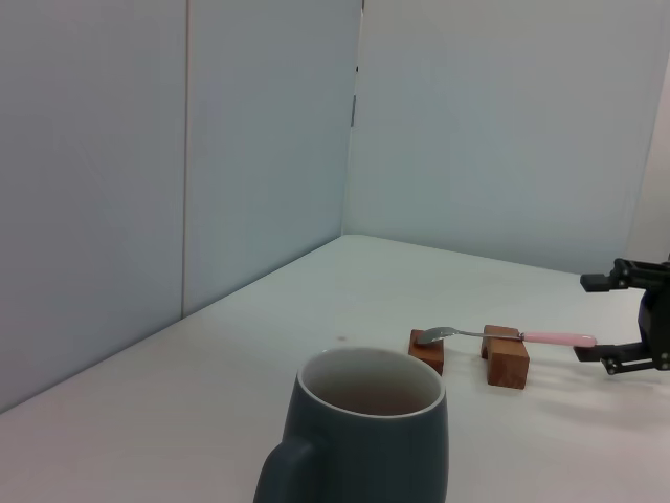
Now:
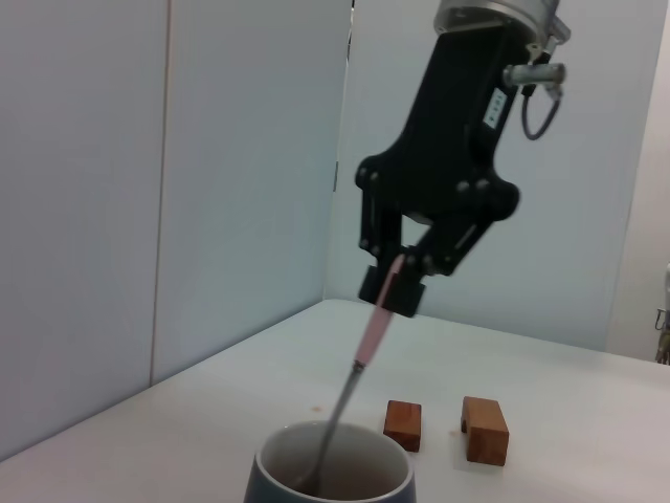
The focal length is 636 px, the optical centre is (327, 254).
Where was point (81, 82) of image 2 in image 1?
[108, 18]
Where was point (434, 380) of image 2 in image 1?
[454, 311]
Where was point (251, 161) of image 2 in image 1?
[272, 97]
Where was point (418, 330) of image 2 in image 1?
[436, 264]
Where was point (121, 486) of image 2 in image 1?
[166, 409]
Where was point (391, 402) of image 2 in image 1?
[413, 331]
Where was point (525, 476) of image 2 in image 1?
[543, 397]
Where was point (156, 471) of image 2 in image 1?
[196, 395]
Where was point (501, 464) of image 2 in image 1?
[521, 387]
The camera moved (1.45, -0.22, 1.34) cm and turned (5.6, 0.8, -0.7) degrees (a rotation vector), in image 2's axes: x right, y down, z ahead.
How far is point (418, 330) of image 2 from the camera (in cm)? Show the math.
Same point in image 1: (436, 264)
Lens distortion: small
Without the rotation = (436, 264) rotated by (-5.6, -0.8, 0.7) degrees = (427, 328)
Parallax in x = 427 - 418 = 9 px, too small to triangulate
Depth by eye ≈ 83.2 cm
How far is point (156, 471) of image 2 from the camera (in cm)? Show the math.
Same point in image 1: (196, 395)
Lens distortion: small
Without the rotation = (196, 395) rotated by (-5.6, -0.8, 0.7) degrees = (181, 461)
Parallax in x = 181 - 156 = 25 px
Pixels from centre = 181 - 327 = -146 px
Depth = (focal length * move right - pixels from centre * move ahead) / parallax = (636 * 1.45 - (-146) * 1.34) / 25 = (922.2 - (-195.64)) / 25 = 1117.84 / 25 = 44.7 cm
